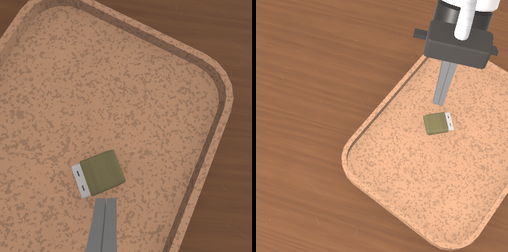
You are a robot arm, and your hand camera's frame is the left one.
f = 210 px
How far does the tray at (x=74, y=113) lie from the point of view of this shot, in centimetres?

The depth is 18.2 centimetres.

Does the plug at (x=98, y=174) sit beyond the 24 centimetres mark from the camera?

No

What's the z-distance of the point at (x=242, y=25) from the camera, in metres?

0.221 metres, roughly.

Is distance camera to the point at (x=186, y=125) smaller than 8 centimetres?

No

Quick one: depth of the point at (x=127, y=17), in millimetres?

About 192 millimetres from the camera.

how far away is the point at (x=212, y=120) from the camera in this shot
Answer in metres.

Roughly 0.195 metres.

